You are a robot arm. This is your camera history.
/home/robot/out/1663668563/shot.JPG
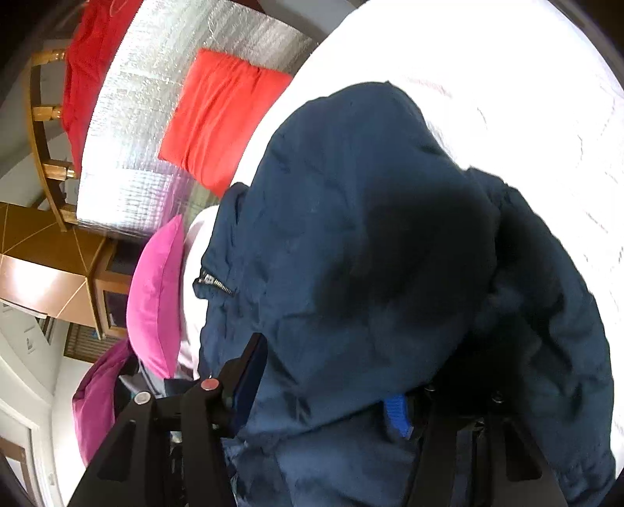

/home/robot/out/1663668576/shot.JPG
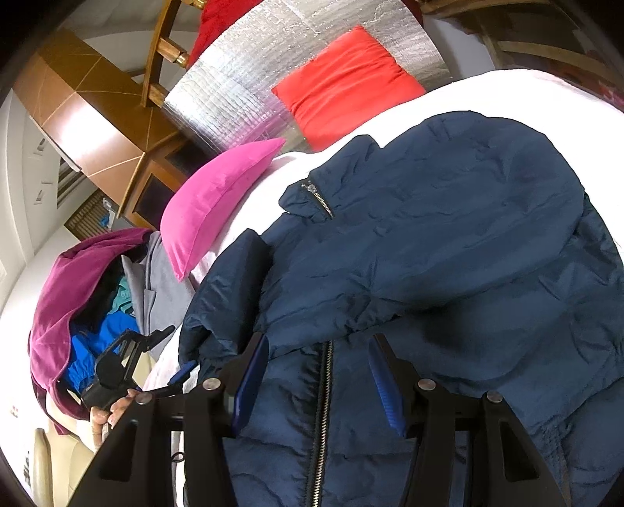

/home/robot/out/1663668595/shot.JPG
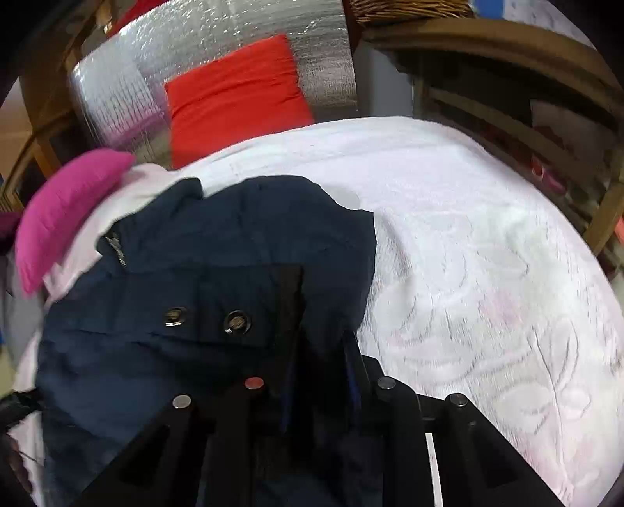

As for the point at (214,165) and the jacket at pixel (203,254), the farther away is the point at (214,165).
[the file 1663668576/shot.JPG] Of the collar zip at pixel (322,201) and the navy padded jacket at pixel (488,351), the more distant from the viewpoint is the collar zip.
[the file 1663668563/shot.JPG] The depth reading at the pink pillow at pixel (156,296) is 441 mm.
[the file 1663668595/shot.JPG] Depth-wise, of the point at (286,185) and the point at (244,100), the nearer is the point at (286,185).
